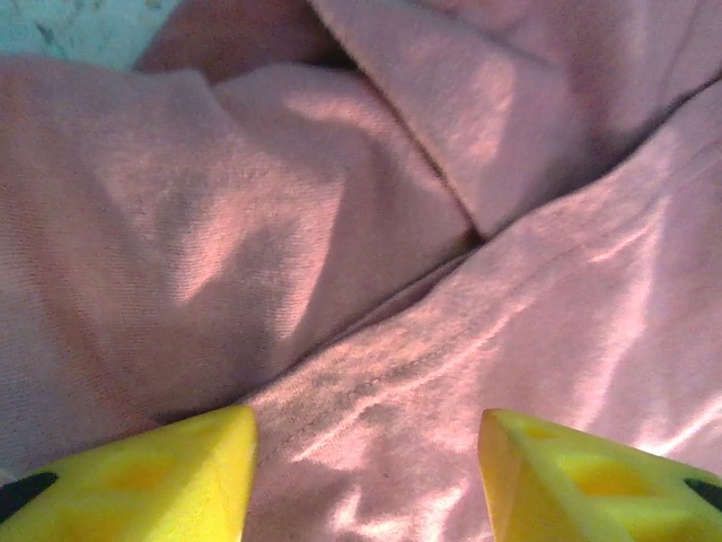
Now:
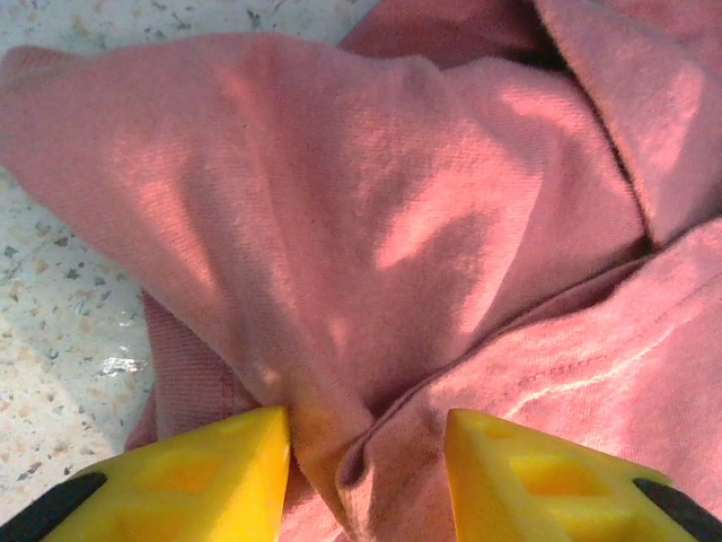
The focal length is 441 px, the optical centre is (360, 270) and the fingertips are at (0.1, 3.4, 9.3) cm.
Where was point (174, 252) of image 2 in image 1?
out of view
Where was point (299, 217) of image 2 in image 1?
[91, 246]
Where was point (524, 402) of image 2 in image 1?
[363, 407]
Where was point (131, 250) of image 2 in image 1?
out of view
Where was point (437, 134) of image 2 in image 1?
[206, 152]
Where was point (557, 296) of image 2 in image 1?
[392, 298]
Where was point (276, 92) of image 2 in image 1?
[37, 118]
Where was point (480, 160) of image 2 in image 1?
[258, 175]
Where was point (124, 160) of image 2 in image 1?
out of view
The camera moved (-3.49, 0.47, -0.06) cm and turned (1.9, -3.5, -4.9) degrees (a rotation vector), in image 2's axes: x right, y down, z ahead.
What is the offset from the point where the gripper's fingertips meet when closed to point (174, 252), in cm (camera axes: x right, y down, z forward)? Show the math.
Same point in image 1: out of view, so can't triangulate
Depth by eye: about 8.2 cm
Right of the camera = (x - centre x) * depth / focal length = (174 - 360) * 8.2 / 441 = -3.5 cm
Down from the camera = (y - centre y) * depth / focal length = (252 - 270) * 8.2 / 441 = -0.3 cm
From the fingertips = (right, down, depth) - fingertips = (-3.5, -0.3, 8.2) - (0.1, 3.4, 9.3) = (-3.6, -3.7, -1.1) cm
If I closed now, would that point be between the fingertips? no
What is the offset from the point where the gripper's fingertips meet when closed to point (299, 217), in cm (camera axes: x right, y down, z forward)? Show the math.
Same point in image 1: (91, 246)
Lens distortion: small
Corrected for the turn = (91, 246) rotated by (-1.9, 3.5, 4.9) degrees = (129, 240)
Shift in x = 129 - 299 = -170 px
Pixels from centre = 129 - 360 = -231 px
Depth = (focal length * move right - pixels from centre * move ahead) / shift = (441 * (-3.49) - (-231) * (-0.06)) / (-170) = (-1539.09 - 13.86) / (-170) = -1552.95 / (-170) = 9.1 cm
Right of the camera = (x - centre x) * depth / focal length = (299 - 360) * 9.1 / 441 = -1.3 cm
Down from the camera = (y - centre y) * depth / focal length = (217 - 270) * 9.1 / 441 = -1.1 cm
From the fingertips = (right, down, depth) - fingertips = (-1.3, -1.1, 9.1) - (0.1, 3.4, 9.3) = (-1.4, -4.5, -0.2) cm
If I closed now, would that point be between the fingertips? no
